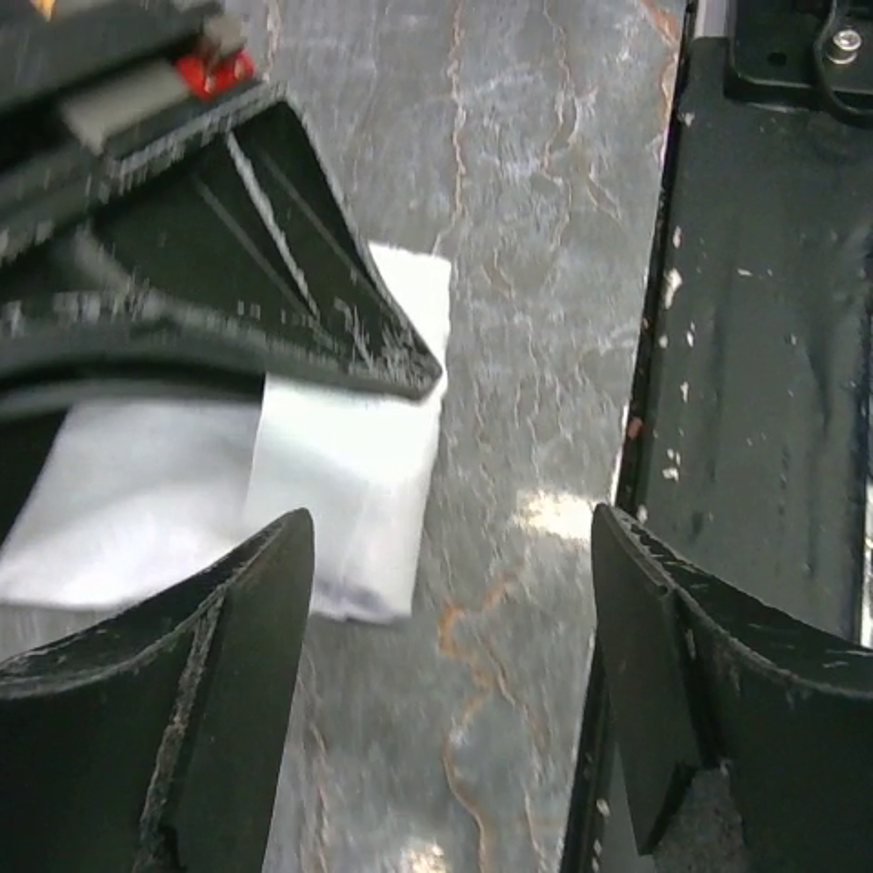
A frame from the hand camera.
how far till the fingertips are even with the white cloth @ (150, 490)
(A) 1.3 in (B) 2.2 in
A
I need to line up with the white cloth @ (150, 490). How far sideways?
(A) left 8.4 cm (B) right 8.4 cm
A
